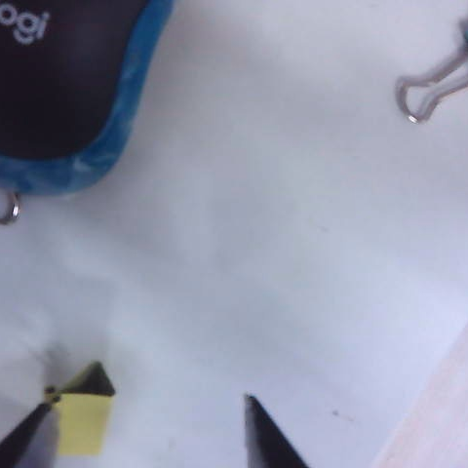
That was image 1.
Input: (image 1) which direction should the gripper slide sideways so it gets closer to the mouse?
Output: left
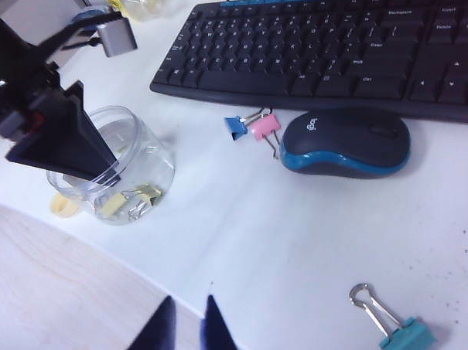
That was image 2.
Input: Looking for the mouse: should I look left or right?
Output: right
